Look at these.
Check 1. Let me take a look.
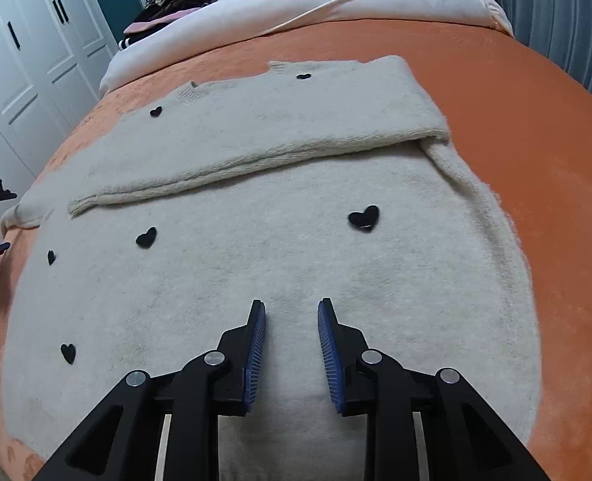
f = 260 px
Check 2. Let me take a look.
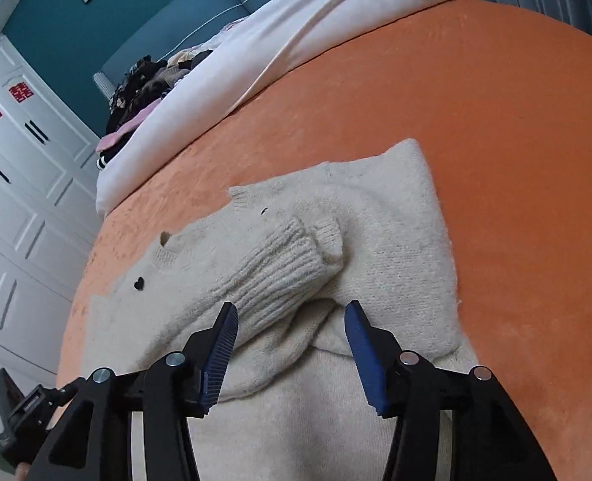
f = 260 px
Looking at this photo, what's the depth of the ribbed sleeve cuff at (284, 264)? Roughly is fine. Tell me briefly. Depth: 15 centimetres.
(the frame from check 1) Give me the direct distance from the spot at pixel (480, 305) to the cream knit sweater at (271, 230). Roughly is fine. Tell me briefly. Looks like 13 centimetres.
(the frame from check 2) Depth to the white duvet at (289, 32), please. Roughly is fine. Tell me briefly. 55 centimetres or so.
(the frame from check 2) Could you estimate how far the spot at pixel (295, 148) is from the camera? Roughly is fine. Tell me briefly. Roughly 34 centimetres.
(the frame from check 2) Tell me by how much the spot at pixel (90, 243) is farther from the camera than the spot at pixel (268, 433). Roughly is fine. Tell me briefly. 104 centimetres behind.
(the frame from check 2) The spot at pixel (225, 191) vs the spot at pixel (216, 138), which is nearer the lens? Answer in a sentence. The spot at pixel (225, 191) is closest.
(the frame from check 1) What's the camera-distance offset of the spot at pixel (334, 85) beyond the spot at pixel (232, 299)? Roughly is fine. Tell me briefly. By about 12 centimetres.
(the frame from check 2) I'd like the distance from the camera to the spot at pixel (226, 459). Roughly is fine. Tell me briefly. Maybe 14 centimetres.
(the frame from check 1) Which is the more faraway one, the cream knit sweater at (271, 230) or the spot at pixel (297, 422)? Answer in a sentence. The farther one is the cream knit sweater at (271, 230).
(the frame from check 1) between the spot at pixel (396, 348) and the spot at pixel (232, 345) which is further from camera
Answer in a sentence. The spot at pixel (396, 348) is the more distant one.
